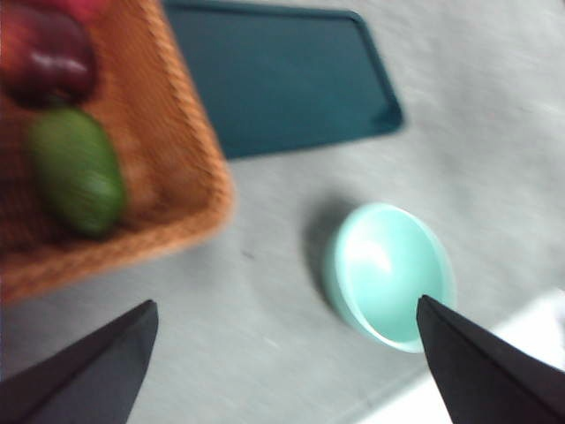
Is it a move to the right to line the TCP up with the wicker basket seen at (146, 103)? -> no
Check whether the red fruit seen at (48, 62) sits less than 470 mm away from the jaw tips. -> yes
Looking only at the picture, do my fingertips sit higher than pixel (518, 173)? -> No.
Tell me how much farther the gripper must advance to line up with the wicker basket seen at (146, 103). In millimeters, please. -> The wicker basket seen at (146, 103): 210 mm.
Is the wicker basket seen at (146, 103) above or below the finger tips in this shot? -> In the shot, the wicker basket seen at (146, 103) is above the finger tips.
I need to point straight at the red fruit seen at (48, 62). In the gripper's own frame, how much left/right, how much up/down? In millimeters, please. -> Move 149 mm to the left and 71 mm up.
